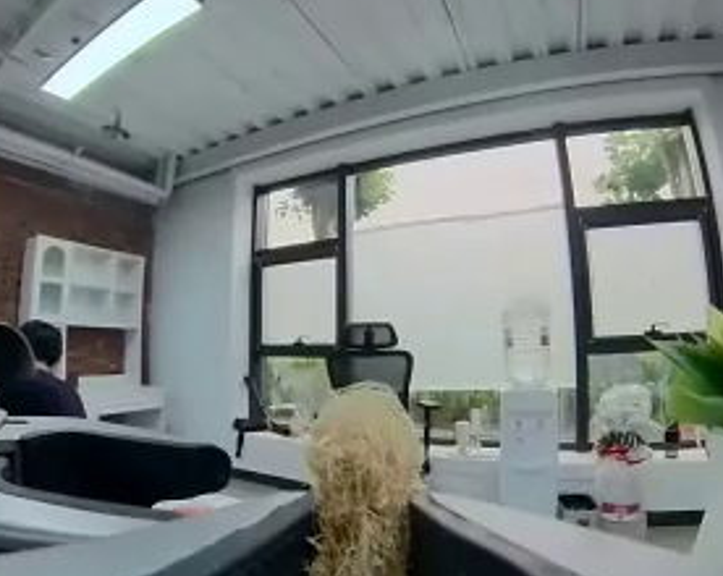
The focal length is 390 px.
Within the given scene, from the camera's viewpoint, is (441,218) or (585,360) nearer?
(585,360)

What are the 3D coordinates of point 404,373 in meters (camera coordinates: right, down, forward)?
(0.261, 0.518, 2.354)

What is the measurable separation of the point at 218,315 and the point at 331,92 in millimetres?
2000

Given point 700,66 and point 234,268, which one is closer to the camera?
point 700,66

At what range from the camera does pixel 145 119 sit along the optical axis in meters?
2.841

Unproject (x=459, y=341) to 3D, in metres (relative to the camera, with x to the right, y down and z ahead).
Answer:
(0.693, 0.380, 2.725)

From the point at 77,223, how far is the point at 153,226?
2.681 feet

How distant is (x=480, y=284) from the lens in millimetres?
2706

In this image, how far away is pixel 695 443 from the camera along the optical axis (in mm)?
1840

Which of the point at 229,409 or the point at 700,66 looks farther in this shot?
the point at 229,409

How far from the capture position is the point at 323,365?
10.444 ft

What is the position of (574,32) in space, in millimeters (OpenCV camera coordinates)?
(1284, -1565, 1993)

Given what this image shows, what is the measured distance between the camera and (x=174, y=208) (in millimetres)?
3659

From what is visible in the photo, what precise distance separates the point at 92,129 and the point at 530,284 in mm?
3663

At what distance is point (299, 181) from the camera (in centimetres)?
339.8

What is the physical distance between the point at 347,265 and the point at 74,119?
253.7 cm

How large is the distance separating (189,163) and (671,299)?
4027 millimetres

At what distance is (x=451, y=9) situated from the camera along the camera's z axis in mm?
1916

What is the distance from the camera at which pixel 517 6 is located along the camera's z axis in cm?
185.3

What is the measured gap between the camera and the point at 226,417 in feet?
10.276

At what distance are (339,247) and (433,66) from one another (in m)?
1.507
